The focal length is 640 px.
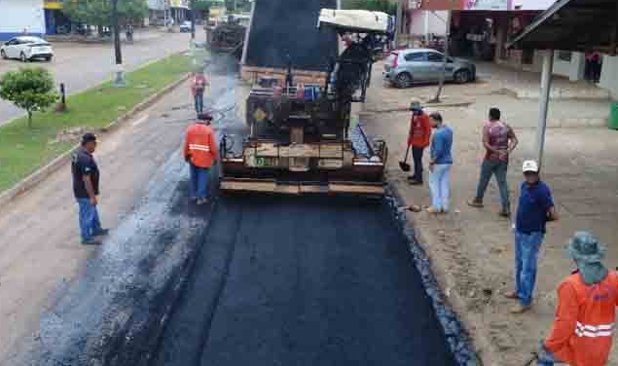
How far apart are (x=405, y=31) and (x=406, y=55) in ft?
65.3

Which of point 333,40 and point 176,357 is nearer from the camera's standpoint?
point 176,357

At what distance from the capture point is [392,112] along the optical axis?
20843 millimetres

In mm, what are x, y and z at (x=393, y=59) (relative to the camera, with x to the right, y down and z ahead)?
(3606, -5256, 27161)

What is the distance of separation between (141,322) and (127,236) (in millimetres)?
2796

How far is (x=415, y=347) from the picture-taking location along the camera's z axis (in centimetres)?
629

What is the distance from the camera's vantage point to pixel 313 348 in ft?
20.2

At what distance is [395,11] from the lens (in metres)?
44.2

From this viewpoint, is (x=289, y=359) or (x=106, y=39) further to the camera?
(x=106, y=39)

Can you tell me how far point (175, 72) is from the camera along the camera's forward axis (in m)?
30.8

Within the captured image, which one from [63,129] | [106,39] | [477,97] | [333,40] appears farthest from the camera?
[106,39]

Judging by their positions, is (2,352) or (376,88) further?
(376,88)

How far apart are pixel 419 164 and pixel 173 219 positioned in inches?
193

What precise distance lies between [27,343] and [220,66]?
97.2 ft

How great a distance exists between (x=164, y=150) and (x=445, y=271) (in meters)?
8.36

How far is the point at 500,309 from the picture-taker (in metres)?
7.21

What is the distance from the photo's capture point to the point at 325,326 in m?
6.61

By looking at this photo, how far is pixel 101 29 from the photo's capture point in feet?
192

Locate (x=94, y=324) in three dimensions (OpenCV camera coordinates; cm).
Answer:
(-220, 146, 650)

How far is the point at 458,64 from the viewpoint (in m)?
27.1

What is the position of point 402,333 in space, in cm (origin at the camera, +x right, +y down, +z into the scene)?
(94, 152, 654)

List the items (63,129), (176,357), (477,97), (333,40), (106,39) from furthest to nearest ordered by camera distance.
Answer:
(106,39) → (477,97) → (63,129) → (333,40) → (176,357)

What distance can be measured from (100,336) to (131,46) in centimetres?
4728
